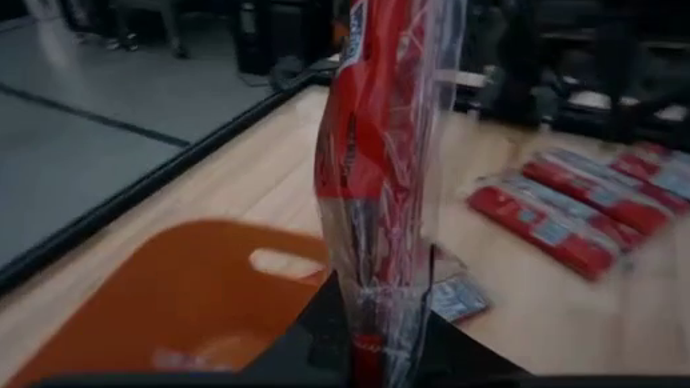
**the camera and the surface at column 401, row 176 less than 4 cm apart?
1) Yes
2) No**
2) No

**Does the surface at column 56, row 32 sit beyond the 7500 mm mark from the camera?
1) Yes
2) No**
2) No

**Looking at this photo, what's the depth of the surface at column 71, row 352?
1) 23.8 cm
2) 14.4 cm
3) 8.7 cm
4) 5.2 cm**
1) 23.8 cm

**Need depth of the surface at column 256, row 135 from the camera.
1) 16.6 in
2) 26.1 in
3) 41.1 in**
2) 26.1 in

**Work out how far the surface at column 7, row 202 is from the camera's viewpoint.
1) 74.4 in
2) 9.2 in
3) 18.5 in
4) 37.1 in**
1) 74.4 in

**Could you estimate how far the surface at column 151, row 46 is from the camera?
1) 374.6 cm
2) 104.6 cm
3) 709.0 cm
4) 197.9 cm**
1) 374.6 cm

